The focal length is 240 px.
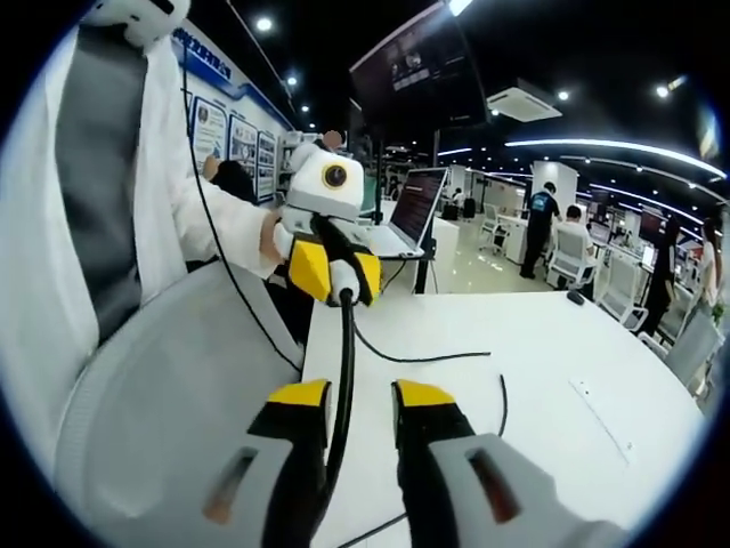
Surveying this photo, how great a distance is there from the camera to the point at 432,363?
456 millimetres

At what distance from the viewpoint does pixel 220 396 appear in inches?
9.26

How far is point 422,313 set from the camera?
0.644 meters

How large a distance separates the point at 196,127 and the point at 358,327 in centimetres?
232.5

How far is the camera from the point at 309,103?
12.277 feet

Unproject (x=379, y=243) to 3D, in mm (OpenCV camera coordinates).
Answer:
(48, -98, 733)

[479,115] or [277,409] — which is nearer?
[277,409]

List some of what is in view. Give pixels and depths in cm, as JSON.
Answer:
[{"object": "blue wall posters", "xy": [234, 135], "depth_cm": 222.4}]

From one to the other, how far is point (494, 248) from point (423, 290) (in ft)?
13.407

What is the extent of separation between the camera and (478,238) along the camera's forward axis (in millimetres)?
4630

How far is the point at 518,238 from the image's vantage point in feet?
11.642

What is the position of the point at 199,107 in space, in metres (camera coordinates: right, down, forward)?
(-1.535, -1.566, 1.429)

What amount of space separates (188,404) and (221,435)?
6.1cm

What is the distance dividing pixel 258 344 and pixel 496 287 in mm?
3056

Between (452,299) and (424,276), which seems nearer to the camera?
(452,299)

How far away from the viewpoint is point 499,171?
4.799 metres

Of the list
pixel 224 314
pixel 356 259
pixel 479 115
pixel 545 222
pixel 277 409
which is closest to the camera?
pixel 277 409

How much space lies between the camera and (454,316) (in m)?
0.631
